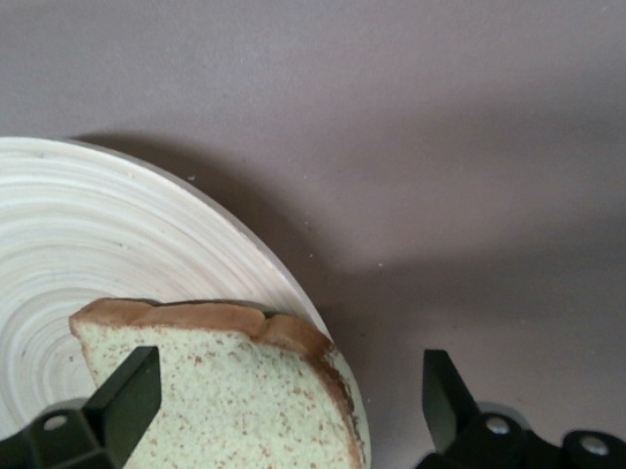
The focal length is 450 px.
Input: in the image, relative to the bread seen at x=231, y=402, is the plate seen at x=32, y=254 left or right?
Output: left
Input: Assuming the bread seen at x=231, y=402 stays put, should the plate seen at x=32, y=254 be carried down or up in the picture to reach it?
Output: down
